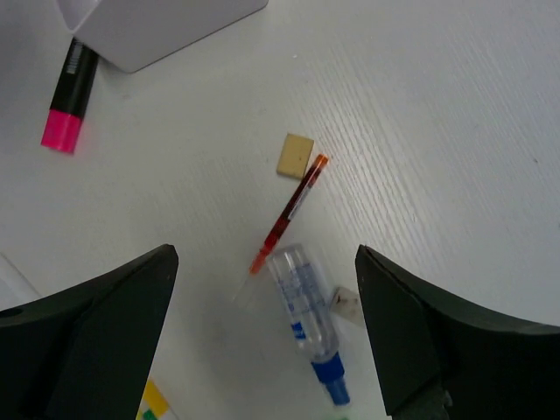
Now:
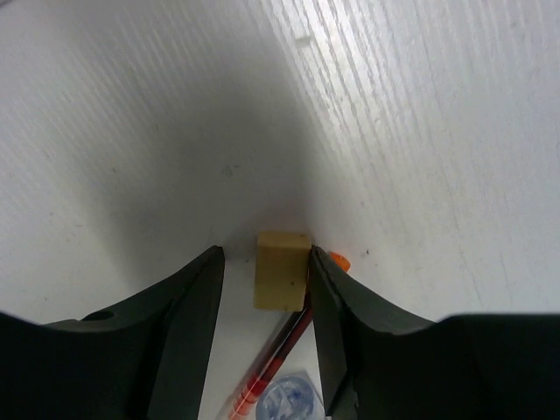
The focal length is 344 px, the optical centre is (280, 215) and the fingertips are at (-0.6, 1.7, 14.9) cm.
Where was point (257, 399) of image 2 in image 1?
[270, 252]
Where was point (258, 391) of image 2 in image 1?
[270, 244]
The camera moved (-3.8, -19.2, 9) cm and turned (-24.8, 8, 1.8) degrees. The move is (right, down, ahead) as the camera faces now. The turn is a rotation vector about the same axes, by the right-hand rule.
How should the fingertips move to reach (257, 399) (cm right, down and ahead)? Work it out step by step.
Same point in image 1: (270, 252)
Lens distortion: small
Corrected for the turn = (270, 252) rotated by (24.8, -8, -1.8) degrees = (218, 99)
Parallax in y = 99 - 399 = -300 px
Pixels from centre = 99 - 215 = -116 px
Depth = (focal length * move down - pixels from centre * move ahead) / parallax = (344 * (-19.2) - (-116) * 9) / (-300) = (-6604.8 - (-1044)) / (-300) = -5560.8 / (-300) = 18.5 cm
Right of the camera = (x - centre x) * depth / focal length = (257 - 280) * 18.5 / 344 = -1.2 cm
Down from the camera = (y - centre y) * depth / focal length = (399 - 215) * 18.5 / 344 = 9.9 cm
Offset = (right, down, depth) - fingertips = (-1.2, 9.9, 18.5) - (-0.6, 1.7, 14.9) = (-0.6, 8.2, 3.6) cm
Between the fingers? no
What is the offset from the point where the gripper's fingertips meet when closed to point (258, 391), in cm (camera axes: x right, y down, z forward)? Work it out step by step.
Same point in image 1: (270, 244)
Lens distortion: small
Corrected for the turn = (270, 244) rotated by (24.8, -8, -1.8) degrees = (217, 90)
Parallax in y = 90 - 391 = -301 px
Pixels from centre = 90 - 215 = -125 px
Depth = (focal length * move down - pixels from centre * move ahead) / parallax = (344 * (-19.2) - (-125) * 9) / (-301) = (-6604.8 - (-1125)) / (-301) = -5479.8 / (-301) = 18.2 cm
Right of the camera = (x - centre x) * depth / focal length = (258 - 280) * 18.2 / 344 = -1.2 cm
Down from the camera = (y - centre y) * depth / focal length = (391 - 215) * 18.2 / 344 = 9.3 cm
Offset = (right, down, depth) - fingertips = (-1.2, 9.3, 18.2) - (-0.6, 1.7, 14.9) = (-0.6, 7.6, 3.3) cm
Between the fingers? no
